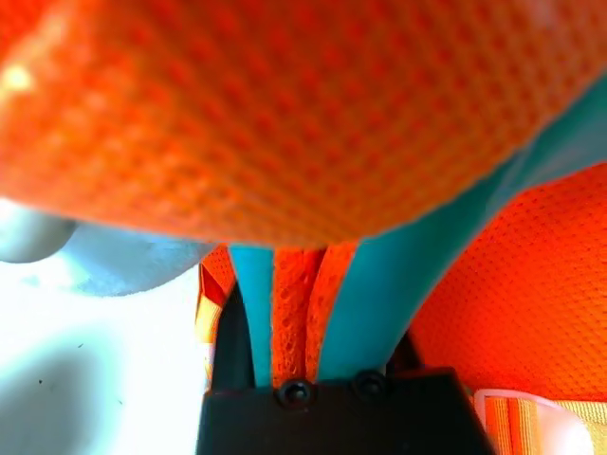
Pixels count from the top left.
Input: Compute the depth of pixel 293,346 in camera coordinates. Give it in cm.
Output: Its depth is about 7.3 cm.
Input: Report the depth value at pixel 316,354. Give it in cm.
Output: I'd say 7.1 cm.
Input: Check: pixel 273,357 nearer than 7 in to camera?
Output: Yes.
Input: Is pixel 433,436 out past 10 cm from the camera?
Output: No.
